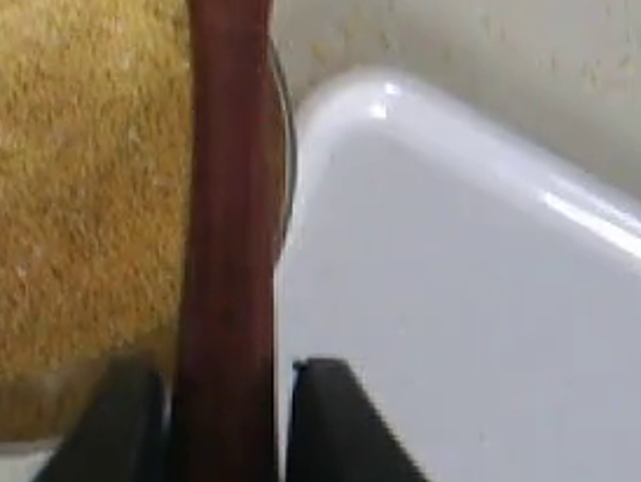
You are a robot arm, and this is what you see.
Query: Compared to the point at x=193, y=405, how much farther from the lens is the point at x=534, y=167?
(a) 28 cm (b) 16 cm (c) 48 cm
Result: a
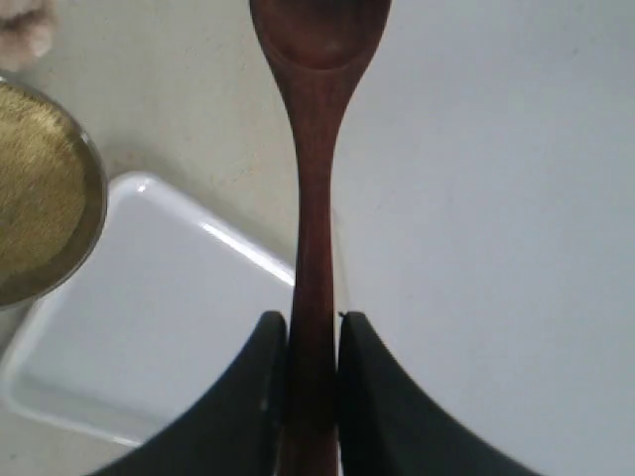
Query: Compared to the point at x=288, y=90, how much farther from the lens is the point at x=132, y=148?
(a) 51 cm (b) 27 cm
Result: b
